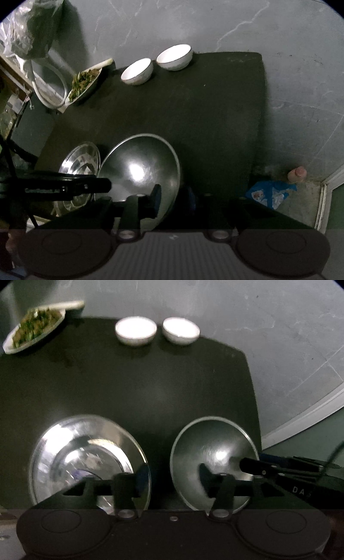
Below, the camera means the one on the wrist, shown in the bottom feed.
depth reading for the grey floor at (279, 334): 12 inches
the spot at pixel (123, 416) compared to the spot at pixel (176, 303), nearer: The spot at pixel (123, 416)
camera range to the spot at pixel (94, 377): 9 inches
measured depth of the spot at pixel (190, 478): 7 inches
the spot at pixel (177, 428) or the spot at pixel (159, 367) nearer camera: The spot at pixel (177, 428)
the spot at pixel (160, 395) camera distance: 10 inches
